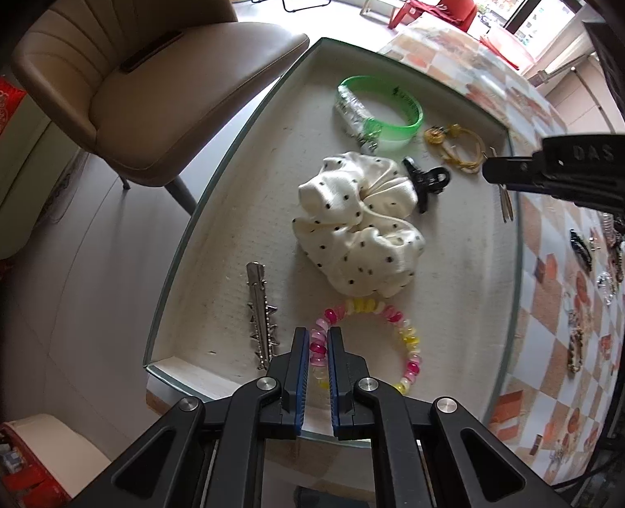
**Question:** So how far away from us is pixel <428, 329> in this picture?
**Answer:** 15.1 centimetres.

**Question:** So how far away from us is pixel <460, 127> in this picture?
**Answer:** 19.3 centimetres.

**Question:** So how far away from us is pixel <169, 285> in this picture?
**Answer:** 11.0 centimetres.

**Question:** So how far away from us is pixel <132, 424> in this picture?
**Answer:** 54.8 centimetres.

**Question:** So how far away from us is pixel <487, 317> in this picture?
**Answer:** 15.8 centimetres.

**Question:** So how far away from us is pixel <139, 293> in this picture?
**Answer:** 66.7 centimetres.

